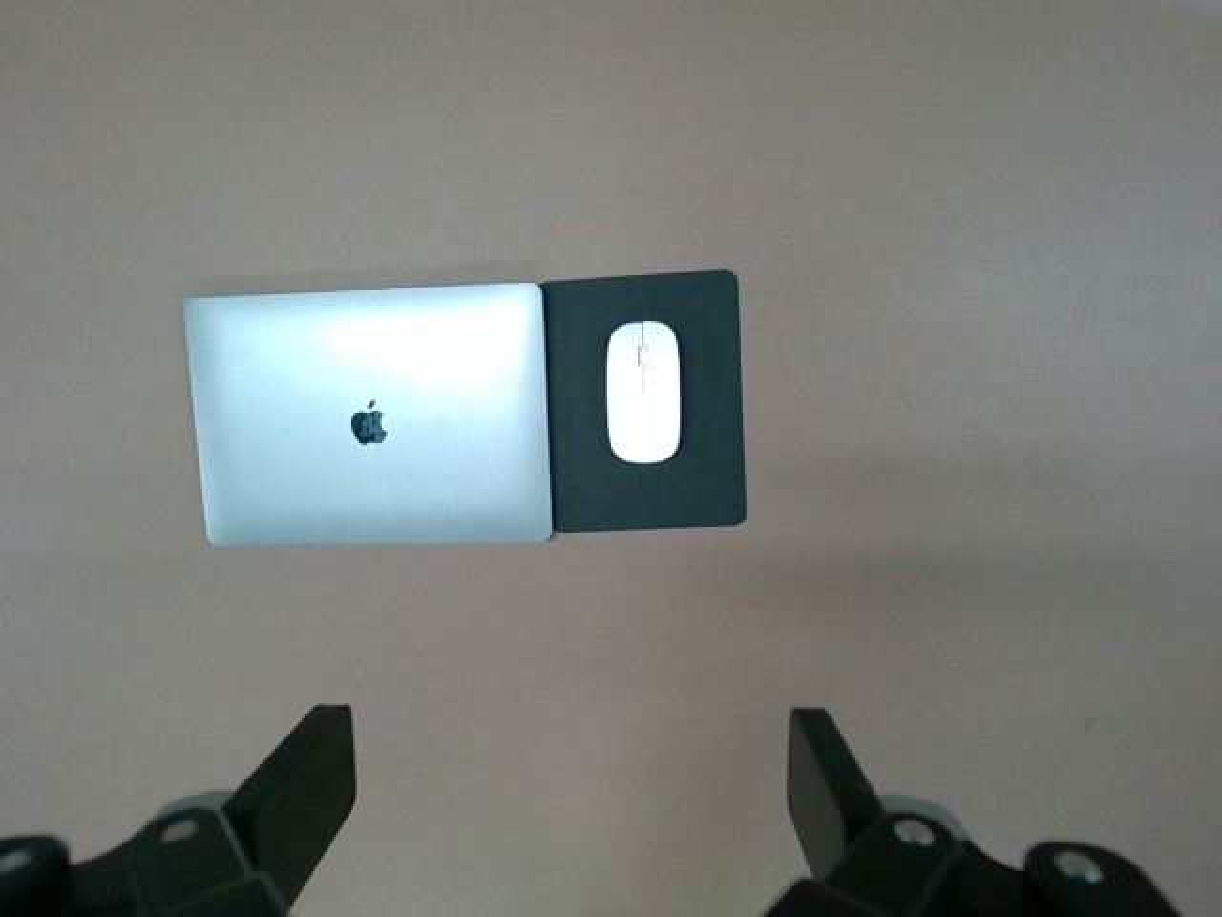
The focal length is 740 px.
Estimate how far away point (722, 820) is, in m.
0.650
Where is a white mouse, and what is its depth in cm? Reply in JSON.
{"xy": [642, 348], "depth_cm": 59.0}
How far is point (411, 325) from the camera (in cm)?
60.2
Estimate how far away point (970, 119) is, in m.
0.567
